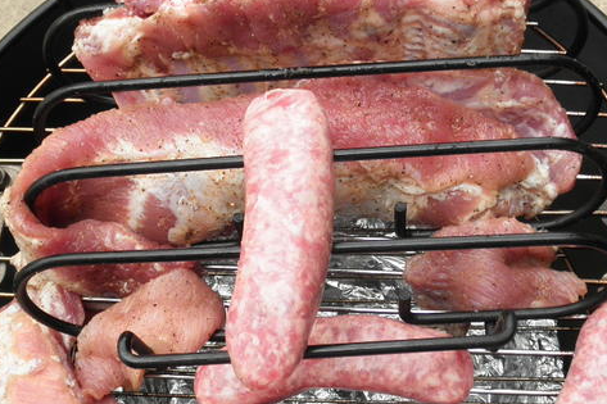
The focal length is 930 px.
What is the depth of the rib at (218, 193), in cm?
48.6
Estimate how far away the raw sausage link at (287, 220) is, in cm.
41.1
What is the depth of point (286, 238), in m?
0.39
